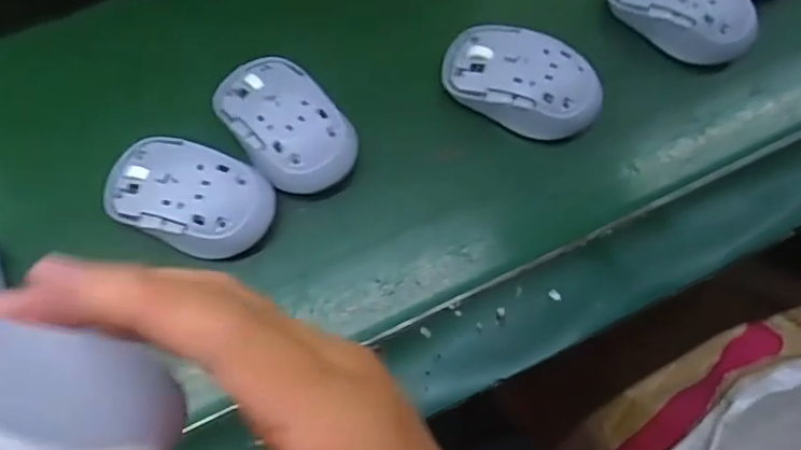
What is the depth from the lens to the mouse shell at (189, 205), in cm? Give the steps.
Edge pixels: (116, 161), (267, 231)
True size parallel to the image plane: about 10.0 cm
Size in the image = sqrt((267 - 116)^2 + (231 - 161)^2) = 166 px
Focal length: about 620 px
Distance from the camera = focal length * true size / size in the image = 620 * 10.0 / 166 = 37.3 cm
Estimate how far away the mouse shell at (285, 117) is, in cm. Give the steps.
Edge pixels: (237, 66), (337, 183)
True size parallel to the image plane: about 9.8 cm
Size in the image = sqrt((337 - 237)^2 + (183 - 66)^2) = 154 px
Distance from the camera = focal length * true size / size in the image = 620 * 9.8 / 154 = 39.5 cm
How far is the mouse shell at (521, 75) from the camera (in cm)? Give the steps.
Edge pixels: (450, 44), (597, 117)
True size parallel to the image plane: about 10.7 cm
Size in the image = sqrt((597 - 450)^2 + (117 - 44)^2) = 164 px
Distance from the camera = focal length * true size / size in the image = 620 * 10.7 / 164 = 40.5 cm
